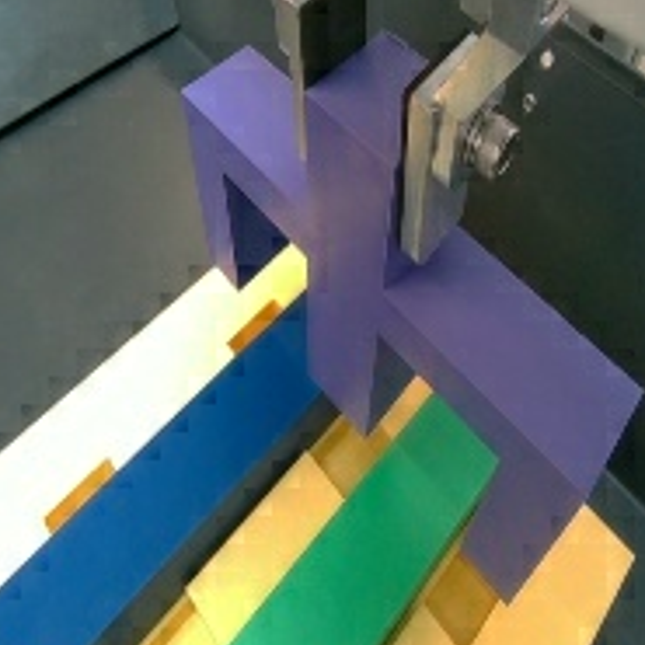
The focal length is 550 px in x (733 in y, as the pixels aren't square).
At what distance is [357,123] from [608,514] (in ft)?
0.854

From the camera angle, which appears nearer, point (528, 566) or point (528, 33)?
point (528, 33)

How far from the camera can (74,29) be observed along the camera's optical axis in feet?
1.484

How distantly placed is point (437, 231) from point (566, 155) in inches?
7.19

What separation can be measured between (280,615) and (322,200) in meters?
0.121

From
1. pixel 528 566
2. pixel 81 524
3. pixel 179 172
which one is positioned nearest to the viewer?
pixel 528 566

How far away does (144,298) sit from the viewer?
0.367 m

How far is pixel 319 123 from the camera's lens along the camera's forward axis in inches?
5.39

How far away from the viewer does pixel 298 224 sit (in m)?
0.169

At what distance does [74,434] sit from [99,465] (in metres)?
0.018

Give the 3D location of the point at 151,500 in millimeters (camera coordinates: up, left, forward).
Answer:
(-54, 69, 224)

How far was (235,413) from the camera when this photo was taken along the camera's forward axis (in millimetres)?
241

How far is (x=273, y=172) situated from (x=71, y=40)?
0.369m

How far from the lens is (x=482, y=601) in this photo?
24.4 cm

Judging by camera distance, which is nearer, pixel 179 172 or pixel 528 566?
pixel 528 566

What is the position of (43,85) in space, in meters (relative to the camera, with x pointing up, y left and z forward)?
(0.145, 0.226, 0.442)

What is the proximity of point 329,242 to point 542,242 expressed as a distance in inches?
7.58

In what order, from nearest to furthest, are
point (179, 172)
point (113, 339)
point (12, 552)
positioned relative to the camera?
1. point (12, 552)
2. point (113, 339)
3. point (179, 172)

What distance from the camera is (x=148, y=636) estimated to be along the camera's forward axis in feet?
0.776

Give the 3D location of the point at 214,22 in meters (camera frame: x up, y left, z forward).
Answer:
(0.191, 0.091, 0.455)

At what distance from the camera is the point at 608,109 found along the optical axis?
0.833 feet

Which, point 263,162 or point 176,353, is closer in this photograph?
point 263,162

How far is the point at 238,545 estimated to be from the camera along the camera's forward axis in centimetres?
24.2
